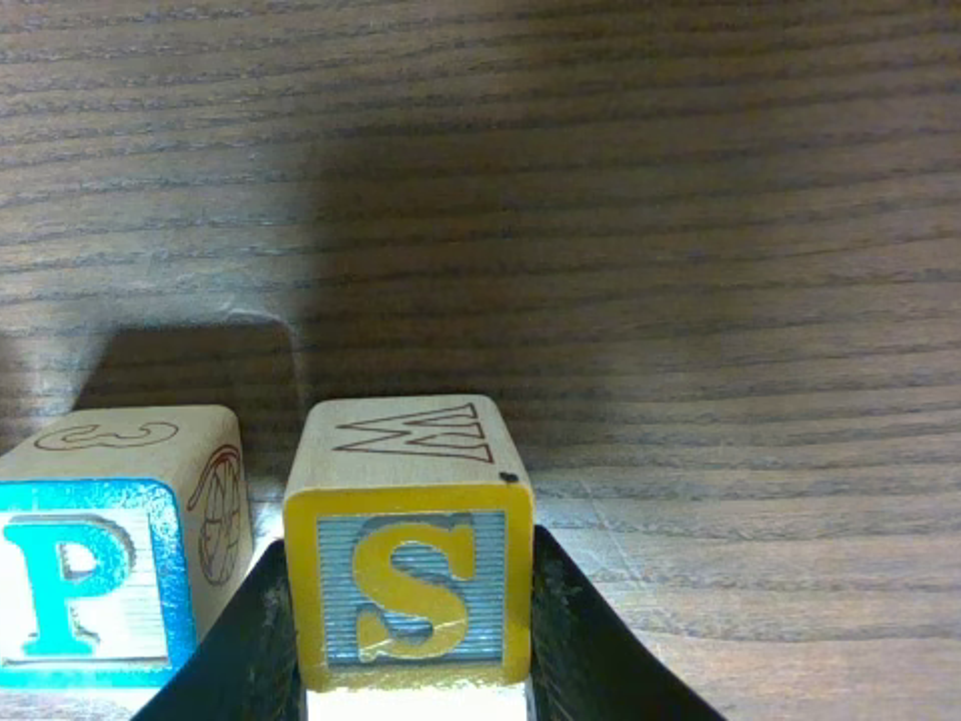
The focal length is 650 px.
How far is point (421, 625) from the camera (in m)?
0.08
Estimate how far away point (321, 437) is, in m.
0.09
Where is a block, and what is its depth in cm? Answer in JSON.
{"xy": [101, 521], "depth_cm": 8.0}
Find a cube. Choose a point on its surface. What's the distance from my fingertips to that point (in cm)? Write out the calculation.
Where the fingertips would meet: at (393, 596), depth ≈ 9.5 cm
Cube: at (407, 497), depth ≈ 7.8 cm
Ahead = object depth - fingertip depth = 7.8 - 9.5 = -1.7 cm
Right of the fingertips ≈ 0.2 cm
Down from the fingertips ≈ -1.8 cm
Distance = √(ahead² + right² + down²) = √((-1.7)² + 0.2² + (-1.8)²) = 2.5 cm
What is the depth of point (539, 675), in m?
0.08
